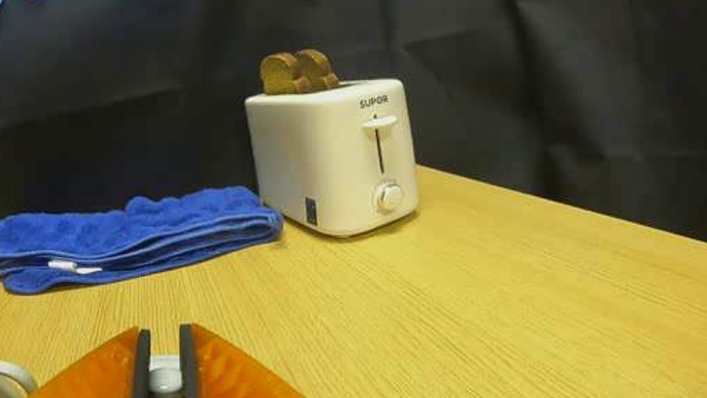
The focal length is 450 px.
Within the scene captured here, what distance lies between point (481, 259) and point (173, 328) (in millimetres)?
265

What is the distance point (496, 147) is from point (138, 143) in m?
0.606

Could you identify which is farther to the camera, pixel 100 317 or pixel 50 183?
pixel 50 183

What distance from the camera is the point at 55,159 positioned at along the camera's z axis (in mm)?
508

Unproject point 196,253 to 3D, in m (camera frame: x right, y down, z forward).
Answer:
(-0.162, 0.068, 0.445)

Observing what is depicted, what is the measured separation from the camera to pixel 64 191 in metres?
0.526

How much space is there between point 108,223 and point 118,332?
233mm

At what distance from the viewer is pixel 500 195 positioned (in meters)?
0.539

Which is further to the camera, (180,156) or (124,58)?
(180,156)

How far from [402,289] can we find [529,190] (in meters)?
0.548

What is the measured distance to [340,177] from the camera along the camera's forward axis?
43.7 centimetres

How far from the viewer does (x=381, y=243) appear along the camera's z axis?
0.447 meters

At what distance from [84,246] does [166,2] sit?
0.406 meters

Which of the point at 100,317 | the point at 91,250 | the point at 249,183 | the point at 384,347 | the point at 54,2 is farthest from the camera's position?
the point at 249,183

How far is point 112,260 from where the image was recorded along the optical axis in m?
0.400

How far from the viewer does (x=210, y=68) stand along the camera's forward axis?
58.8cm

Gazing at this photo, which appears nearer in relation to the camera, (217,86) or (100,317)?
(100,317)

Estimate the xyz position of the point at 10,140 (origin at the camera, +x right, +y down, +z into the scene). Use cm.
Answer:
(-46.5, -8.4, 46.7)

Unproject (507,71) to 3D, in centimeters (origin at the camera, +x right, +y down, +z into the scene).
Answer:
(29.7, -23.4, 74.0)

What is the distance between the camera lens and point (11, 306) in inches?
12.52

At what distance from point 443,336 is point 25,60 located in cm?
61.8

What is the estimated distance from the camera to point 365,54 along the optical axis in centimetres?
70.6

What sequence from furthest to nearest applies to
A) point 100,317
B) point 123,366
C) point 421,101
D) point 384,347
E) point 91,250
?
point 421,101, point 91,250, point 100,317, point 384,347, point 123,366
